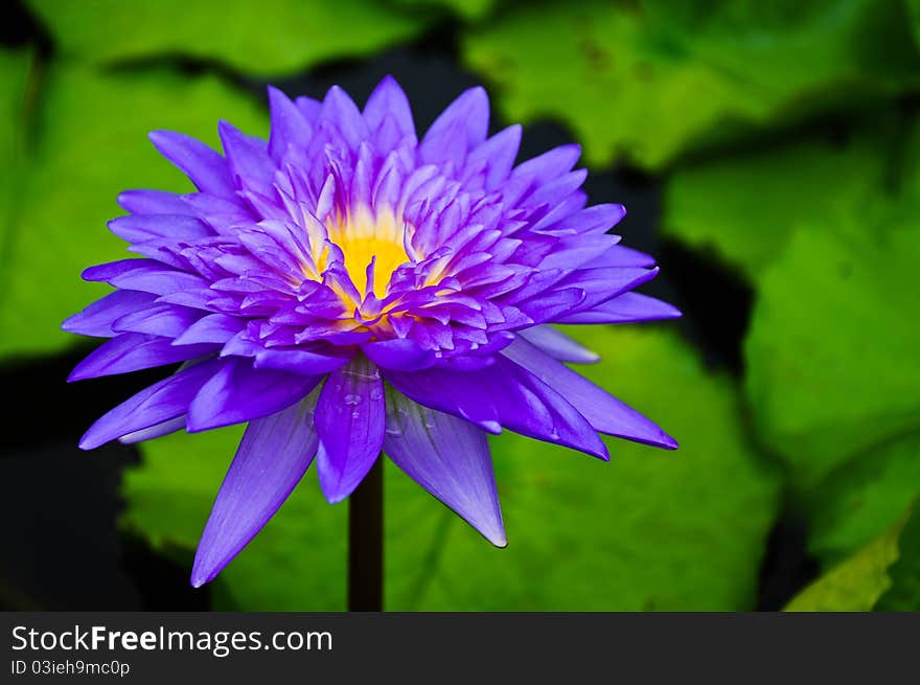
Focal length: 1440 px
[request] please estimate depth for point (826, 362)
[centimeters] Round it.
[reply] 47 cm
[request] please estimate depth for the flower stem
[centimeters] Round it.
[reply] 37 cm
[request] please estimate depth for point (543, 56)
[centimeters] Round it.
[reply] 59 cm
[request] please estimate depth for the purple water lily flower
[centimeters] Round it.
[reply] 32 cm
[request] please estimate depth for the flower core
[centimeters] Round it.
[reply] 36 cm
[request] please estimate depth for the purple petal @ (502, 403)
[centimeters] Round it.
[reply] 32 cm
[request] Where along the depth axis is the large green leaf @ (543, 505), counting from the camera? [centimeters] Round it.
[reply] 46 cm
